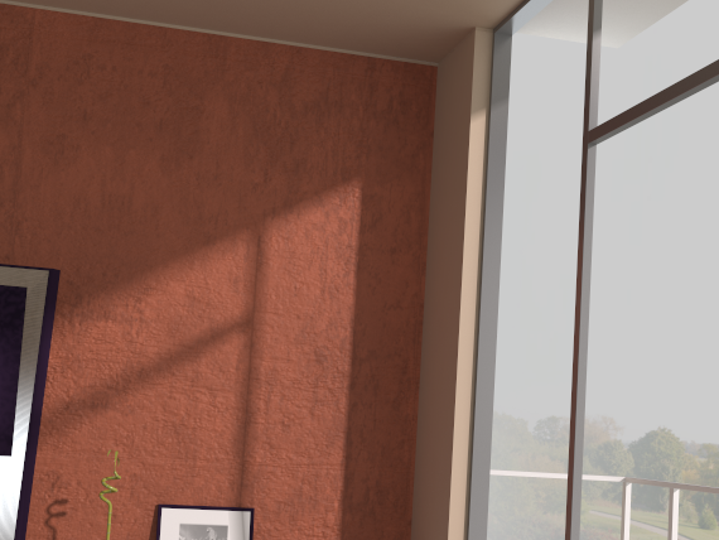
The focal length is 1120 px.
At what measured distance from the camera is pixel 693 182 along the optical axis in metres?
21.6

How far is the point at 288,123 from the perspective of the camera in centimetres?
567

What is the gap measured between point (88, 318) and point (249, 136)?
1194mm

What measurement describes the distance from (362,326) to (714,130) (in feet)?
57.8

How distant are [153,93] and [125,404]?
152 centimetres

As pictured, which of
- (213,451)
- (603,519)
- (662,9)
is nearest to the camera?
(662,9)

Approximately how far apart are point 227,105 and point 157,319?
3.69 feet

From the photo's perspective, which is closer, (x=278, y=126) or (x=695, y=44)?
(x=278, y=126)

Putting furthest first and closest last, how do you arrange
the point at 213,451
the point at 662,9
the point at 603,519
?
the point at 603,519 → the point at 213,451 → the point at 662,9

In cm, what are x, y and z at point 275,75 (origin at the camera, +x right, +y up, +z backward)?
(-42, 98, -569)

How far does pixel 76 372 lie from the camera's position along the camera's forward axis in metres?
5.27

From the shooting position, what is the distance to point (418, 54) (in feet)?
19.0

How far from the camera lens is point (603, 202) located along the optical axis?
22.3m

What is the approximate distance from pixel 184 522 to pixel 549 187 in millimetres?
18446

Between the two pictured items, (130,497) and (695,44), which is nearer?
(130,497)

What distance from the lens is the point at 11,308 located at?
4.85m

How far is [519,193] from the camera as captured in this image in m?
23.1

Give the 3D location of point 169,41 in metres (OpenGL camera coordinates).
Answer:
(-0.93, 1.12, -5.58)

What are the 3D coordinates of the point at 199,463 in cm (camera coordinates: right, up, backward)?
(-77, -93, -536)

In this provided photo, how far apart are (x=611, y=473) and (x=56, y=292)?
59.1 feet

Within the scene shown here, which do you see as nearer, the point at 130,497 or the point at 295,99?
the point at 130,497

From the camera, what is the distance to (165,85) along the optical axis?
5.55m

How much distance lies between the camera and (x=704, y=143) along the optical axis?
21668mm
